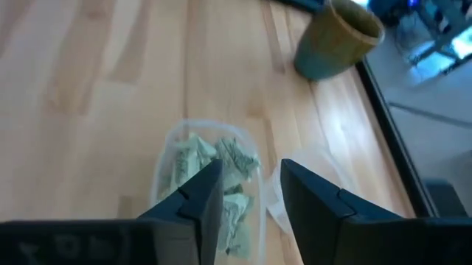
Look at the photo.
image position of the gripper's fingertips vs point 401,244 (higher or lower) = higher
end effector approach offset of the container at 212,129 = 16 centimetres
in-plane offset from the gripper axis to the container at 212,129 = left 4 centimetres / down 4 centimetres
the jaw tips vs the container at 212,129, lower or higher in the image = lower
